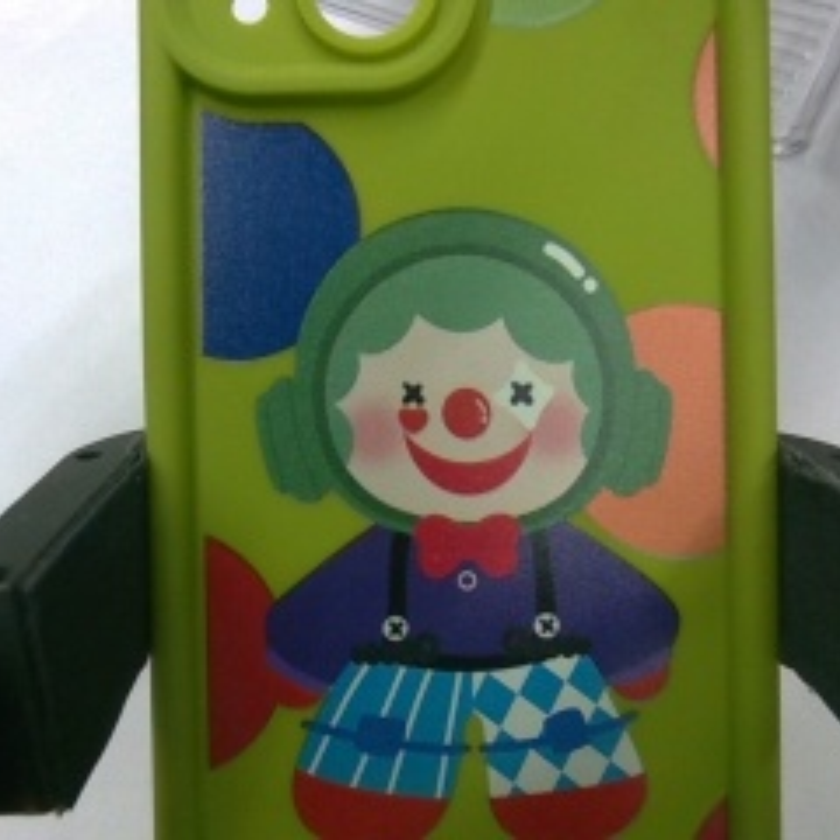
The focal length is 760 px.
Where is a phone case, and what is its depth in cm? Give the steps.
Location: (460, 288)
Edges: (148, 420), (771, 420)
Size in pixels = 771 - 148 = 623 px
Physical size ≈ 6.8 cm
Distance = focal length * physical size / size in pixels = 760 * 6.8 / 623 = 8.3 cm
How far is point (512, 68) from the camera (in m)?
0.083
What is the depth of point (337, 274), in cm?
8.2
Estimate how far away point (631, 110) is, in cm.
8.3
